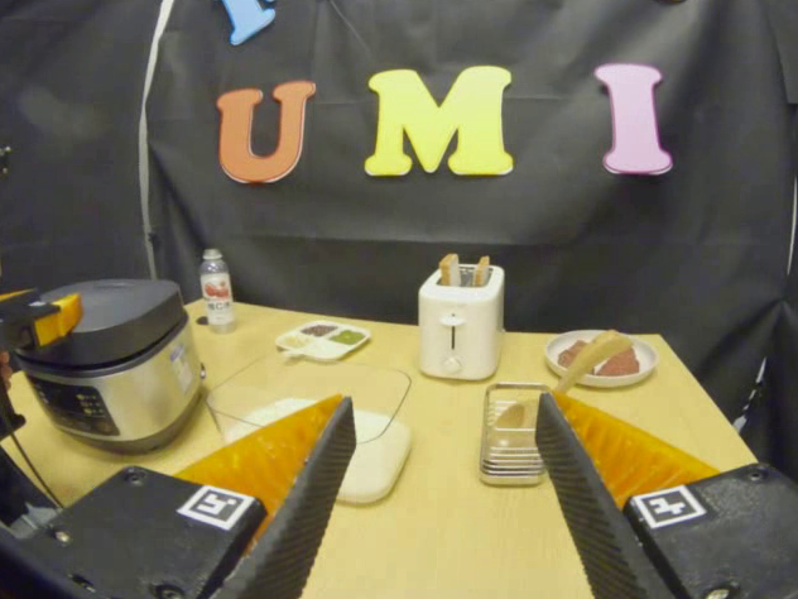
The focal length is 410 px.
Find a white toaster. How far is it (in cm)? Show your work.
Position in the image: (462, 308)
Opposite edges: (417, 321), (502, 323)
Size in pixels = √((502 - 417)² + (323 - 321)²) = 85 px
Real size ≈ 13.3 cm
Distance = focal length × real size / size in pixels = 410 × 13.3 / 85 = 64.2 cm
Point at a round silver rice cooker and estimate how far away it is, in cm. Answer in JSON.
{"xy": [114, 378], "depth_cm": 30.1}
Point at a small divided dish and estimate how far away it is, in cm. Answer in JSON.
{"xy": [321, 340], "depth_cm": 76.7}
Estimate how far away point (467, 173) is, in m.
0.945
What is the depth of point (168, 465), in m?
0.322
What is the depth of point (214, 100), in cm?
102.5
